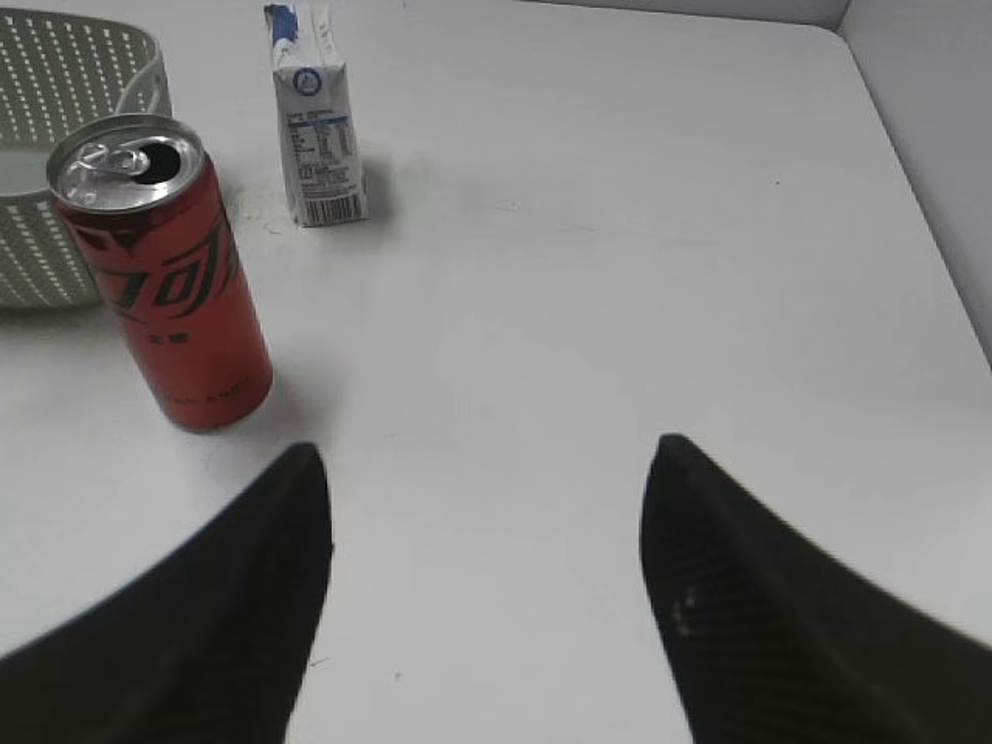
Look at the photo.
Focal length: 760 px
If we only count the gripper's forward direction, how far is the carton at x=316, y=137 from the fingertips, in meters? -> Approximately 0.32 m.
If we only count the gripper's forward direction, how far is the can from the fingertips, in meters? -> Approximately 0.18 m.
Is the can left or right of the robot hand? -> Left.
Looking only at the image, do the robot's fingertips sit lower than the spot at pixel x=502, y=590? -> No.
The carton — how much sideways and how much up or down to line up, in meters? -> Left by 0.09 m, then up by 0.00 m.
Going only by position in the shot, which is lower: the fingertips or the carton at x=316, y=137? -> The fingertips.
